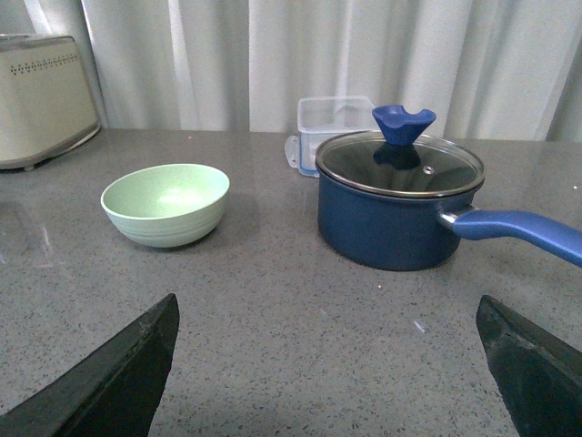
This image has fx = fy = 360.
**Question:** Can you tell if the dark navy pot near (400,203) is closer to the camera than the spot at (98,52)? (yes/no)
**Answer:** Yes.

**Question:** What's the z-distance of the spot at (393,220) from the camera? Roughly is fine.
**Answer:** The spot at (393,220) sits about 32cm away.

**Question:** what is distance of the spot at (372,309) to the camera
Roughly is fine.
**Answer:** Maybe 31cm.

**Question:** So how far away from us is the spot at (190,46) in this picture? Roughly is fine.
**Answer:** Close to 65cm.

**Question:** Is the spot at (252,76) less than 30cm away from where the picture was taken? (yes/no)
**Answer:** No.

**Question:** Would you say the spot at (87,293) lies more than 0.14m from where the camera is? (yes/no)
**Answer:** Yes.

